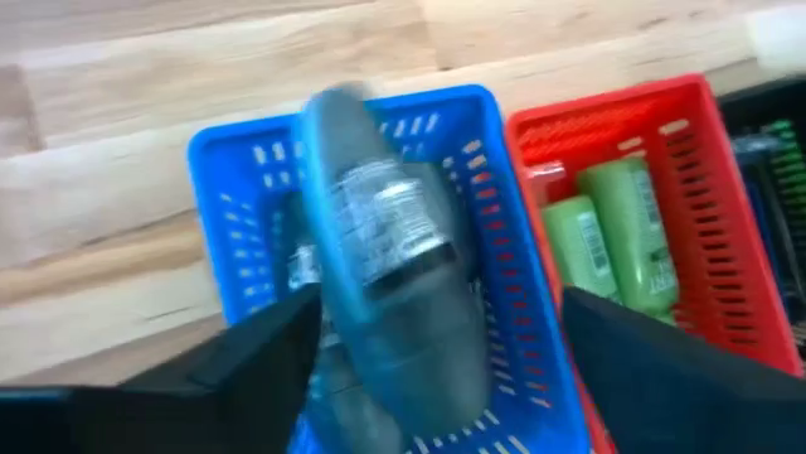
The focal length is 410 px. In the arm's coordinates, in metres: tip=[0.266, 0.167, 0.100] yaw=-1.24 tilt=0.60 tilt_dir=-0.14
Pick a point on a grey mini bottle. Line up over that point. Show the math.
Grey mini bottle: pixel (384, 254)
Where the gripper would land: (418, 302)
Offset right in the picture: about -0.011 m
Offset up in the picture: about 0.015 m
Picture right, in the arm's axes = (cos(yaw), sin(yaw)) = (cos(-1.24), sin(-1.24)) = (0.325, -0.946)
Picture up, in the arm's axes = (-sin(yaw), cos(yaw)) = (0.946, 0.325)
Move = offset right * picture right + offset up * picture up = -0.011 * (0.325, -0.946) + 0.015 * (0.946, 0.325) = (0.011, 0.015) m
New position = tip + move = (0.266, 0.167) + (0.011, 0.015) = (0.277, 0.182) m
Distance to move = sqrt(0.011^2 + 0.015^2) = 0.019 m
Already lined up (within 0.02 m)? 0.019 < 0.02, so yes
